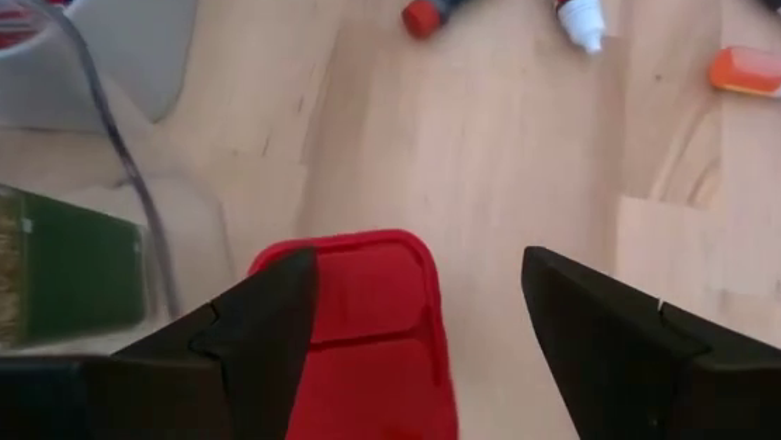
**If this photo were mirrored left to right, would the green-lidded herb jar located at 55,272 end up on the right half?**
Yes

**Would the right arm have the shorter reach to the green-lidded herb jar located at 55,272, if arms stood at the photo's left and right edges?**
No

